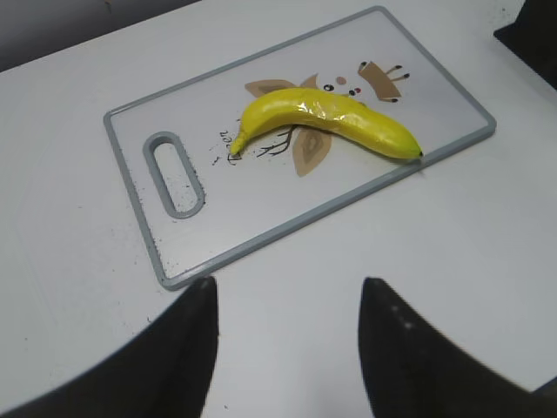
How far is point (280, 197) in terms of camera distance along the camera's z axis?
398 millimetres

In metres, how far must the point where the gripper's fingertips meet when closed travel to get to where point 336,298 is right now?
0.243

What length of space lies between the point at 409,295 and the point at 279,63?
28.8 centimetres

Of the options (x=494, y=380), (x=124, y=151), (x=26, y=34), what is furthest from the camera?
(x=26, y=34)

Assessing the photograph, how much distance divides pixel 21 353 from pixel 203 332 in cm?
33.5

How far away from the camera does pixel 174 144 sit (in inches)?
17.43

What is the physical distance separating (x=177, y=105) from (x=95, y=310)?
0.739 ft

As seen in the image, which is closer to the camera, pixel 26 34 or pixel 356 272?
pixel 356 272

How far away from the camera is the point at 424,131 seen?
0.420m

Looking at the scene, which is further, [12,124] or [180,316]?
[12,124]

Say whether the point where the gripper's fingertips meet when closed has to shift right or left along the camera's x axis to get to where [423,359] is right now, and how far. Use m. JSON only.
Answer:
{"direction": "right", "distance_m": 0.024}

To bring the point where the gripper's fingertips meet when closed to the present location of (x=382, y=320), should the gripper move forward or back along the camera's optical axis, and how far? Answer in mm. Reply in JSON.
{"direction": "back", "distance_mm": 23}

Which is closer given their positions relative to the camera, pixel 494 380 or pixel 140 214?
pixel 494 380

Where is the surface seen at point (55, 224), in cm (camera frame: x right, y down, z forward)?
(-21.7, 2.6, 41.4)

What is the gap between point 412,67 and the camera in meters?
0.462

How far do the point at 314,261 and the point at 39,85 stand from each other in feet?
1.290

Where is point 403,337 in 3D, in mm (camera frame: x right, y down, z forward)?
(24, 28, 86)

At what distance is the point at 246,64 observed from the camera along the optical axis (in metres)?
0.488

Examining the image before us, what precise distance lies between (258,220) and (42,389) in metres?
0.219

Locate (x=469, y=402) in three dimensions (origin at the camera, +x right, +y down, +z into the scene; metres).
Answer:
(0.028, 0.031, 0.064)

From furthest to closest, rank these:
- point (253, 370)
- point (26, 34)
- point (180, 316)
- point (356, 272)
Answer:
point (26, 34)
point (356, 272)
point (253, 370)
point (180, 316)

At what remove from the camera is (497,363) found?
0.320 meters

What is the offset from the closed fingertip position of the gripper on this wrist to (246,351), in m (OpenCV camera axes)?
(-0.029, 0.090, 0.220)

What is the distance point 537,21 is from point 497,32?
0.050 meters

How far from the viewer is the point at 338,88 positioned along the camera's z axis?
0.456m

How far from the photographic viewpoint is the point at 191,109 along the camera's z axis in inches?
18.22

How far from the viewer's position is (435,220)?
37.9 centimetres
